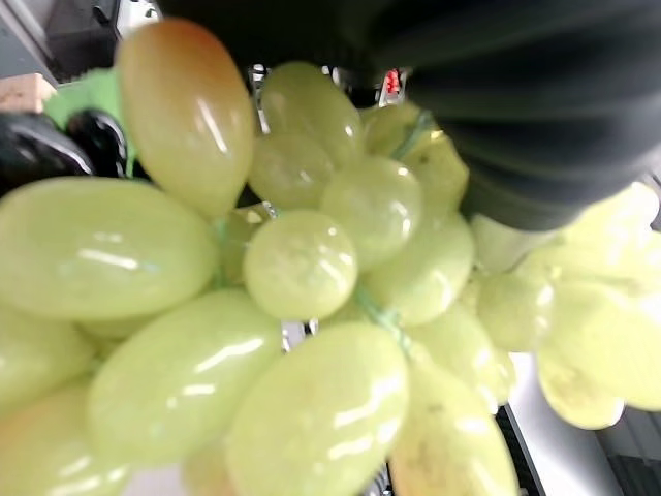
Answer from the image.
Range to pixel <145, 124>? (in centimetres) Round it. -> 6 cm
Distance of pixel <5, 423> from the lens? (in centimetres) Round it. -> 6 cm
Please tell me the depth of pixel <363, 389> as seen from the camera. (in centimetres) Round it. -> 6 cm
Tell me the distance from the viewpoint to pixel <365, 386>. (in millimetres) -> 60 mm
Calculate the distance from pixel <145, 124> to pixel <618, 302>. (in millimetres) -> 123 mm
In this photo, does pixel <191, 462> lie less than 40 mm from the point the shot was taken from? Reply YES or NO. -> NO
